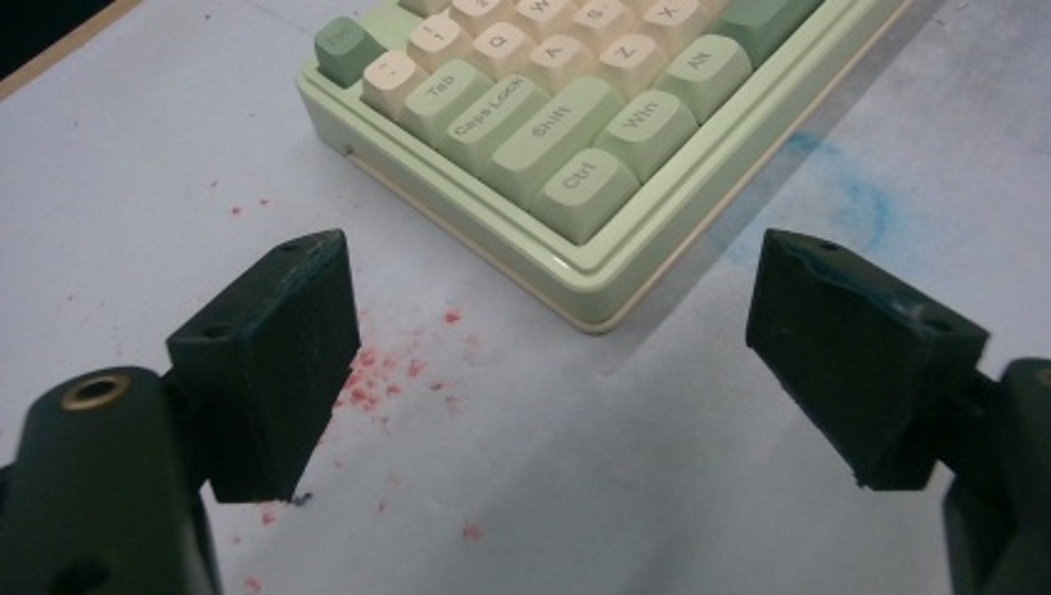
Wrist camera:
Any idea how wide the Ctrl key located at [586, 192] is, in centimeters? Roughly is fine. 2 centimeters
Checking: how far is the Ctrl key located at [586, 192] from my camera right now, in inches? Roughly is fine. 5 inches
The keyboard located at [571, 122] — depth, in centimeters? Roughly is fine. 14 centimeters
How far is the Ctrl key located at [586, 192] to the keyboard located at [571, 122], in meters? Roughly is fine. 0.02 meters
